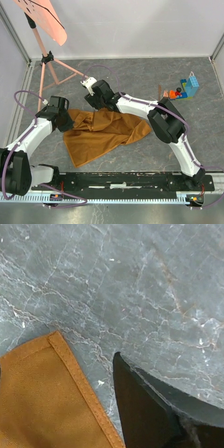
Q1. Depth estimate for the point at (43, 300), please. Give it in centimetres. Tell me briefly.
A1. The distance from the camera to the point at (43, 300) is 17.8 cm.

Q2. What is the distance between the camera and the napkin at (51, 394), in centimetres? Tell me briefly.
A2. The napkin at (51, 394) appears at a camera distance of 18.1 cm.

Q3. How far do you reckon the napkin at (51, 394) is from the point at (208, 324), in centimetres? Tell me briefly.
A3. Straight-line distance, the napkin at (51, 394) to the point at (208, 324): 12.3 cm.

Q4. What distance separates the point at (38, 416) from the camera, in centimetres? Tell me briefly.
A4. The point at (38, 416) appears at a camera distance of 17.9 cm.

